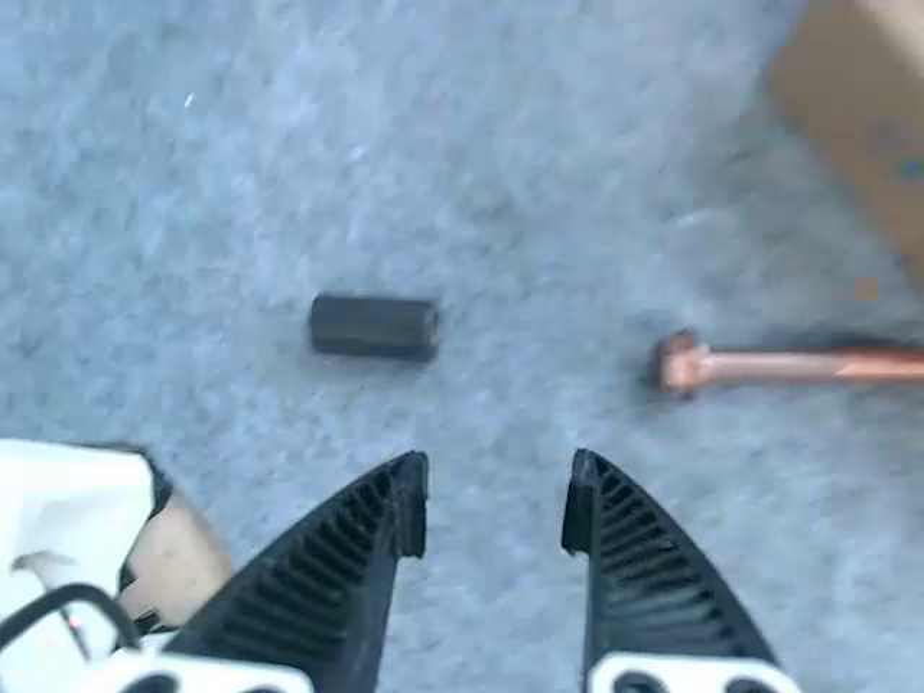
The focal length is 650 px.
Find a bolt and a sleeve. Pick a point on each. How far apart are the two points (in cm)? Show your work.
Bolt: at (787, 364), depth ≈ 17.2 cm
Sleeve: at (374, 325), depth ≈ 17.5 cm
Difference in the image plane ≈ 11.0 cm
Depth difference = 17.5 − 17.2 = 0.3 cm
Straight-line distance = √(difference in the image plane² + depth difference²) = √(11.0² + 0.3²) = 11.0 cm
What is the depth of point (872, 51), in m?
0.143
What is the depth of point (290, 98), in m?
0.202
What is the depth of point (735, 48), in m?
0.193
